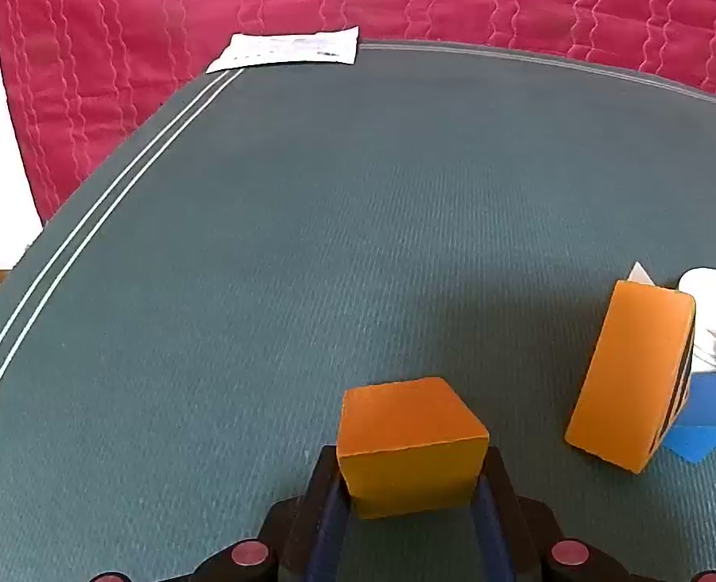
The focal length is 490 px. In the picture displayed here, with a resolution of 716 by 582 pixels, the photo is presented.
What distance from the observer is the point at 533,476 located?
0.136m

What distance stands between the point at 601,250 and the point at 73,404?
0.798 ft

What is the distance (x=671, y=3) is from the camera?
43.6 cm

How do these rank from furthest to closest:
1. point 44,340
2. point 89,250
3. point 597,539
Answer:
point 89,250 > point 44,340 > point 597,539

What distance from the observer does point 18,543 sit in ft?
0.390

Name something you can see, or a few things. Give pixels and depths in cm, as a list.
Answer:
- white paper (285, 50): 45.8 cm
- blue block (706, 438): 12.4 cm
- orange arch block (631, 374): 13.3 cm

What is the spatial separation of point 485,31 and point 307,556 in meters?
0.578

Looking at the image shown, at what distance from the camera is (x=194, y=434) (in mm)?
152

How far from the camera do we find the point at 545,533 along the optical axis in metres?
0.080

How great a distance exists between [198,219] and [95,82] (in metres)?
0.519

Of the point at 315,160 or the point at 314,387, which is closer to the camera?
the point at 314,387

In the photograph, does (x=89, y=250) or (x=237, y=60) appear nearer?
(x=89, y=250)

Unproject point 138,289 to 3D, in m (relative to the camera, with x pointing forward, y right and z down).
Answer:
(0.207, -0.100, -0.002)

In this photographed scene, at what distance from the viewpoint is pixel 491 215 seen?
24.0 centimetres

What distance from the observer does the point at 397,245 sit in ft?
0.731

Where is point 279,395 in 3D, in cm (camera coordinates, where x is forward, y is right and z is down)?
(16.3, -2.7, 3.5)

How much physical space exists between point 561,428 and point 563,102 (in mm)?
320

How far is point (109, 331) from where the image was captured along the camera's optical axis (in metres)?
0.189
